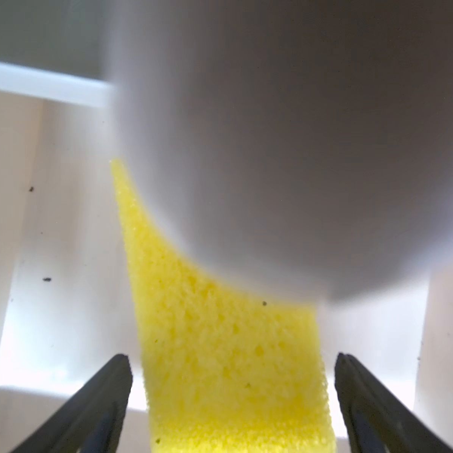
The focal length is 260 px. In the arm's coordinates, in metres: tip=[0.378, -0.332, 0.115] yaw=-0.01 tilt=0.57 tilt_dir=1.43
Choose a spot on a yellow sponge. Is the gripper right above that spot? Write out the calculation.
Yellow sponge: at (213, 333)
Going straight down, the gripper lands at: (236, 366)
Offset right in the image ≈ -0.009 m
Offset up in the image ≈ 0.013 m
Image right, in the arm's axes = (cos(yaw), sin(yaw)) = (cos(-0.01), sin(-0.01)) = (1.000, -0.010)
Image up, in the arm's axes = (-sin(yaw), cos(yaw)) = (0.010, 1.000)
Move = offset right × image right + offset up × image up = -0.009 × (1.000, -0.010) + 0.013 × (0.010, 1.000) = (-0.009, 0.013) m
New position = tip + move = (0.378, -0.332) + (-0.009, 0.013) = (0.369, -0.319) m
Length of the move = √((-0.009)² + 0.013²) = 0.016 m
Lined up (within 0.02 m)? 0.016 < 0.02, so yes
